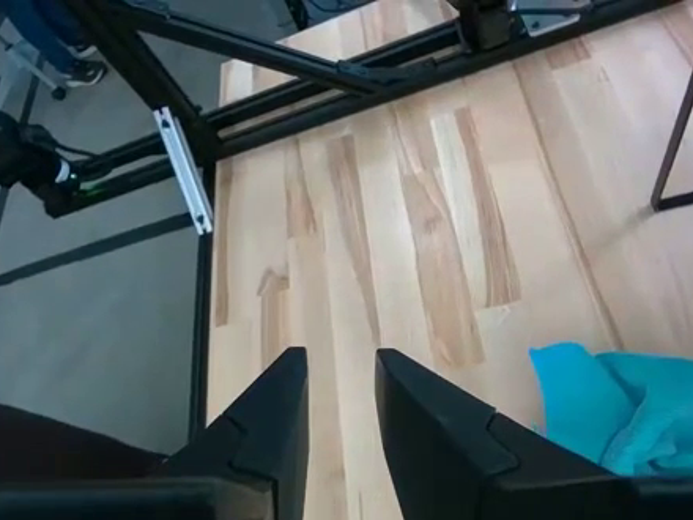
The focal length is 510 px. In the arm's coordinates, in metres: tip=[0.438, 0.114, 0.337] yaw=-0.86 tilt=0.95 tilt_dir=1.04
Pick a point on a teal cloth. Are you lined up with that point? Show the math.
Teal cloth: at (651, 415)
Going straight down, the gripper lands at: (508, 513)
Gap right in the picture ~ 0.099 m
Gap up in the picture ~ 0.046 m
Picture right, in the arm's axes = (cos(yaw), sin(yaw)) = (cos(-0.86), sin(-0.86)) = (0.652, -0.758)
Picture up, in the arm's axes = (-sin(yaw), cos(yaw)) = (0.758, 0.652)
Move = gap right * picture right + gap up * picture up = 0.099 * (0.652, -0.758) + 0.046 * (0.758, 0.652) = (0.099, -0.045) m
New position = tip + move = (0.438, 0.114) + (0.099, -0.045) = (0.537, 0.069) m
Length of the move = sqrt(0.099**2 + (-0.045)**2) = 0.109 m
Lined up (within 0.02 m)? 0.109 >= 0.02, so no
